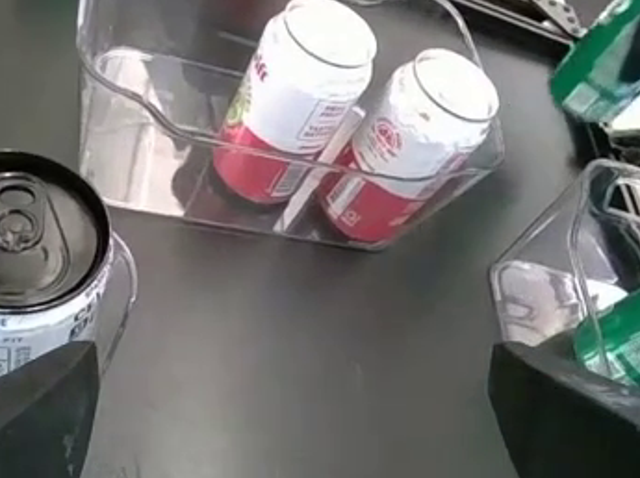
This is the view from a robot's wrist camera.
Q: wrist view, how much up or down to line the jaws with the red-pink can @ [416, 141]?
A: up: 0.2 centimeters
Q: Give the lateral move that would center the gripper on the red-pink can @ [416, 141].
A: right: 8.9 centimeters
